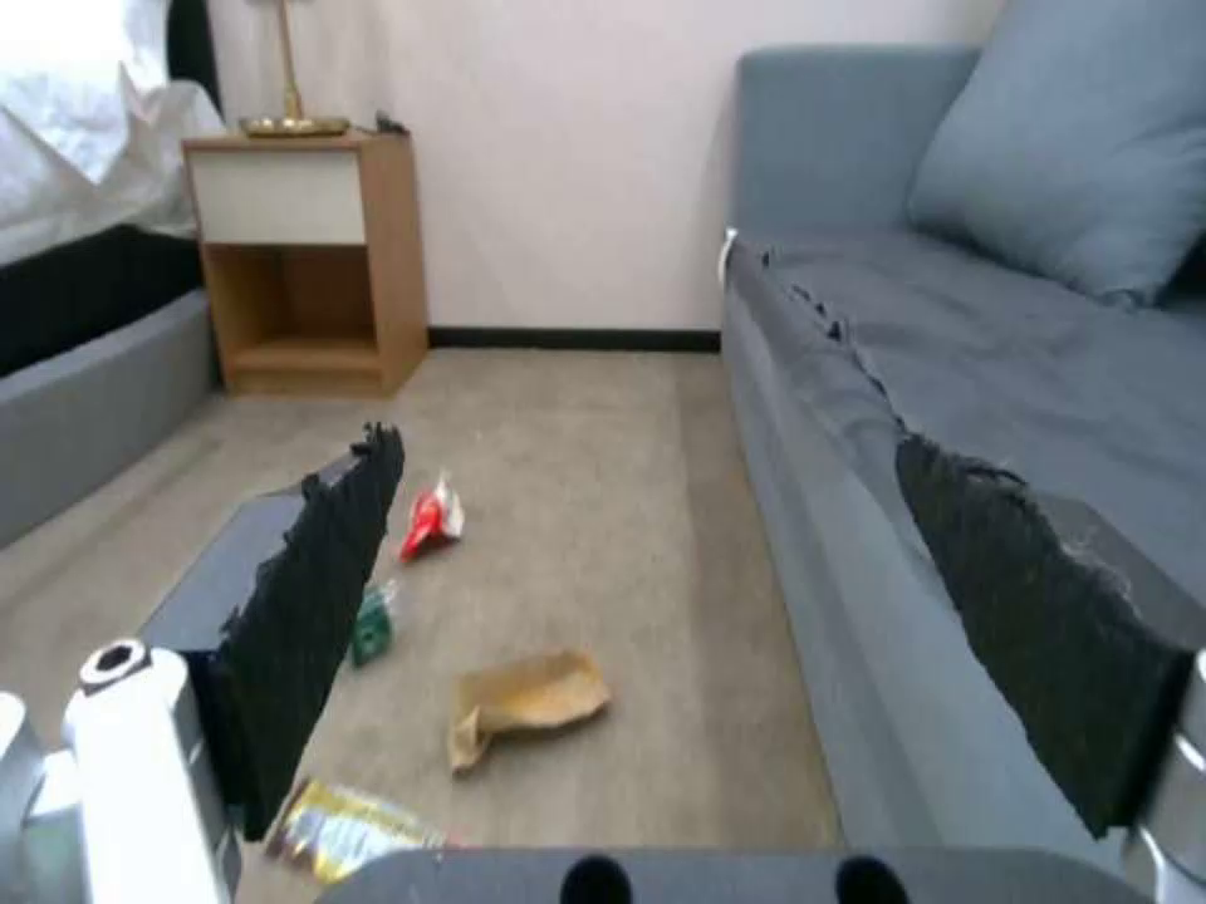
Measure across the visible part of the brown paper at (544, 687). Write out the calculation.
True size ≈ 17.2 cm
Endpoints: (450, 729), (596, 665)
Size in pixels = sqrt((596 - 450)^2 + (729 - 665)^2) = 159 px
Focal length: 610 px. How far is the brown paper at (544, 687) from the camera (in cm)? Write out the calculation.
Distance = focal length * true size / size in pixels = 610 * 17.2 / 159 = 66.0 cm
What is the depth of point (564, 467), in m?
1.20
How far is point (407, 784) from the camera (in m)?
0.65
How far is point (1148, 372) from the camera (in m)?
0.61
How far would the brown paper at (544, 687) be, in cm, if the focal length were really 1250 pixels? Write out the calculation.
Distance = focal length * true size / size in pixels = 1250 * 17.2 / 159 = 135.2 cm
